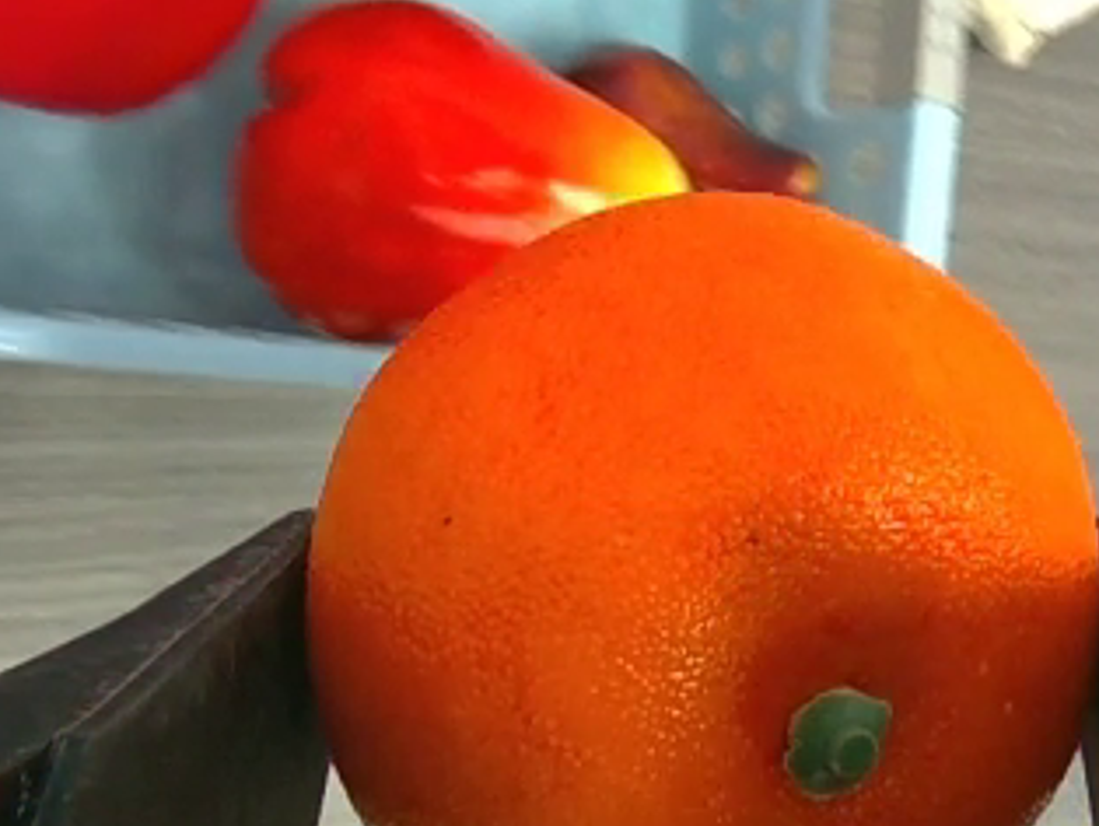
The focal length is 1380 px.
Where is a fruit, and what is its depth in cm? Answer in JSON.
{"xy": [705, 600], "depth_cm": 10.6}
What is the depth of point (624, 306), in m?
0.113
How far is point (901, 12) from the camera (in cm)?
27.4
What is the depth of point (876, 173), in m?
0.275
